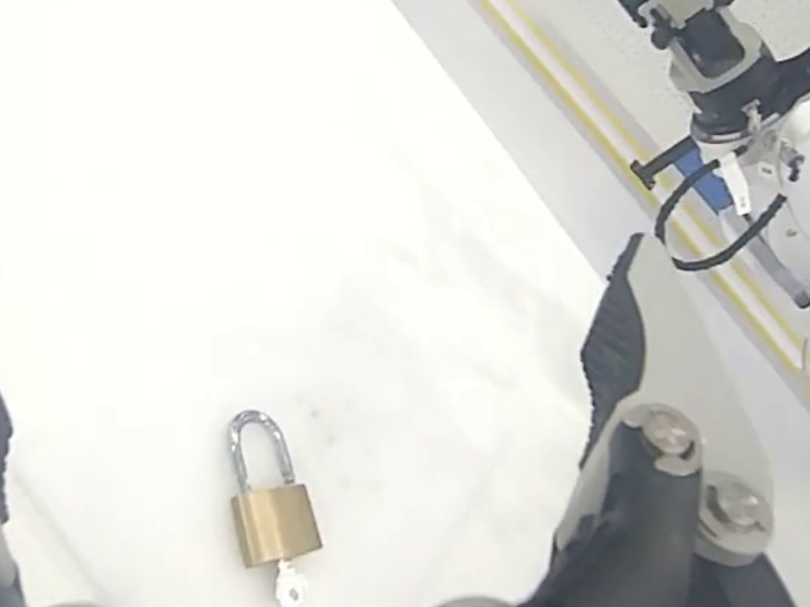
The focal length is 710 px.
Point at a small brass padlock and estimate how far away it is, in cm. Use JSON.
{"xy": [274, 519], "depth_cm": 35.3}
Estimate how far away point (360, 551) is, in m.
0.384
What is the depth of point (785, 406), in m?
2.798
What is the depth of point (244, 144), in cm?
51.2
